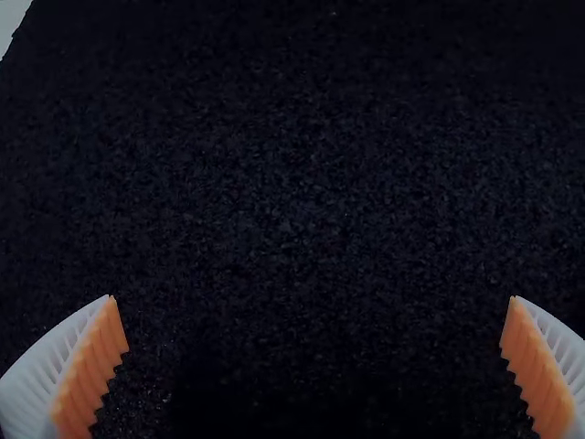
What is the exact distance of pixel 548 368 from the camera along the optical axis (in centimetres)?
7.9

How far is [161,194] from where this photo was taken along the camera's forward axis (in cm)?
15.7

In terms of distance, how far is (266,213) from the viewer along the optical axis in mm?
156

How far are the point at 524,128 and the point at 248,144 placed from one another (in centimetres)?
10.0

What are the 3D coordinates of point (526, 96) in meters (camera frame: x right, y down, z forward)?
(0.080, -0.051, 0.174)

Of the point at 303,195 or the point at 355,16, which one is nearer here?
the point at 303,195

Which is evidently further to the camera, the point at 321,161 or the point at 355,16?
the point at 355,16

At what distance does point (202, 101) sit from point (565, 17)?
0.169 m

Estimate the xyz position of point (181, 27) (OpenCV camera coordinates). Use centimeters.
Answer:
(-5.5, -8.0, 18.0)

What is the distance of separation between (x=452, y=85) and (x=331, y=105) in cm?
4.6

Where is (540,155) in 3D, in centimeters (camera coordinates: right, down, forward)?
(8.1, -2.7, 16.6)

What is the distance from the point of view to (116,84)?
0.171 metres

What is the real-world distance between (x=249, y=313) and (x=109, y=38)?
12.8cm

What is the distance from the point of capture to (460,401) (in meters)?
0.139

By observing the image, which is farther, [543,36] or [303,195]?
[543,36]

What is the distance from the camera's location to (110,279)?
0.484 ft

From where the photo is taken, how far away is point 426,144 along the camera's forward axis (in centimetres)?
16.5

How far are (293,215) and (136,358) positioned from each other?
6.7 cm

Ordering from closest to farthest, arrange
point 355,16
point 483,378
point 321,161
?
point 483,378 → point 321,161 → point 355,16

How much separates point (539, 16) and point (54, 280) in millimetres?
226

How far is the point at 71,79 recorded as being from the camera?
17.2 cm

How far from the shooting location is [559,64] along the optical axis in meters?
0.181

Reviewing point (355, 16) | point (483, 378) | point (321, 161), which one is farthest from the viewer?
point (355, 16)
